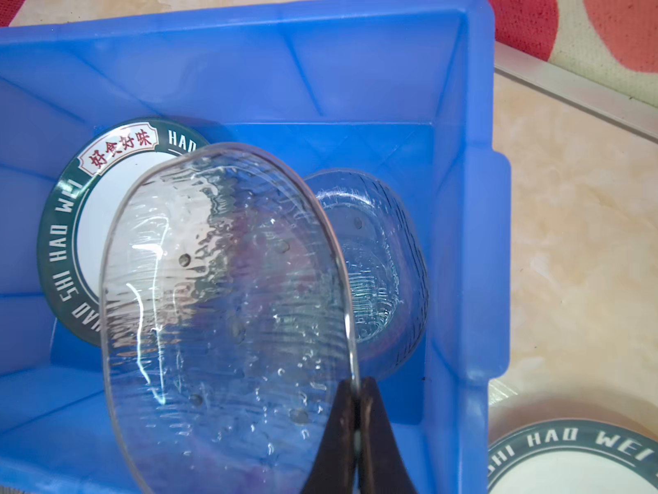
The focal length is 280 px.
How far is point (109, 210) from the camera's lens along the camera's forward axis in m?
0.260

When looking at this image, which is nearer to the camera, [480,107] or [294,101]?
[480,107]

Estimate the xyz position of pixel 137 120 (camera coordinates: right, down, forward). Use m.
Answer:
(-0.165, -0.104, 0.256)

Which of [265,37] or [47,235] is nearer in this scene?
[265,37]

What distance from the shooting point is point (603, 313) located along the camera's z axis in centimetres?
17.5

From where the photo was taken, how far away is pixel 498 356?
107 millimetres

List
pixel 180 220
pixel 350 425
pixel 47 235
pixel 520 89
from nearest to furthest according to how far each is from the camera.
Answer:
1. pixel 350 425
2. pixel 180 220
3. pixel 520 89
4. pixel 47 235

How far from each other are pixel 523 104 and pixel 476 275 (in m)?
0.173

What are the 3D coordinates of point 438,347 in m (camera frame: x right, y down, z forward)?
(0.062, 0.053, 0.152)

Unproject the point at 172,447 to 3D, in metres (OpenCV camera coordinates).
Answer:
(-0.071, 0.086, 0.139)

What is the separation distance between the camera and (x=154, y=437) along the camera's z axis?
14.1cm

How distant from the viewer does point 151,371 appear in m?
0.150

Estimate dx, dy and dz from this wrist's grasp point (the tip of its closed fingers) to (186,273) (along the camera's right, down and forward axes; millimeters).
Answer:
(-81, -35, 55)

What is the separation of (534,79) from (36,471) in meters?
0.392

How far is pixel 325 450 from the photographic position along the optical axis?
67 mm

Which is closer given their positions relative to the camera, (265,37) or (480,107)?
(480,107)

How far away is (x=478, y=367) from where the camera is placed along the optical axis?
0.108 meters

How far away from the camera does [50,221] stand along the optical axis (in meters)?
0.257

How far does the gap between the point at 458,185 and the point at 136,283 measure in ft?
0.555

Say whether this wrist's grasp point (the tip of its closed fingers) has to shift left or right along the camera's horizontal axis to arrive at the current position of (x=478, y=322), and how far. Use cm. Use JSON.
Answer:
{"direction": "right", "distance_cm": 5.3}

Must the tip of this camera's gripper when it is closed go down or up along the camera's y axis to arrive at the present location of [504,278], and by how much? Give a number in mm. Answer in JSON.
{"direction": "up", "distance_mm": 35}

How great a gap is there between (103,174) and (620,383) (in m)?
0.430

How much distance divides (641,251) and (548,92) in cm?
13.0

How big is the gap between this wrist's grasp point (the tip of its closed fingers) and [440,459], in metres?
0.076

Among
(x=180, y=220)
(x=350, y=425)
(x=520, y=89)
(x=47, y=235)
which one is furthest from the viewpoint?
(x=47, y=235)

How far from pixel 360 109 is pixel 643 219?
0.712ft

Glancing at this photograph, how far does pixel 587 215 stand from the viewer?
0.182m
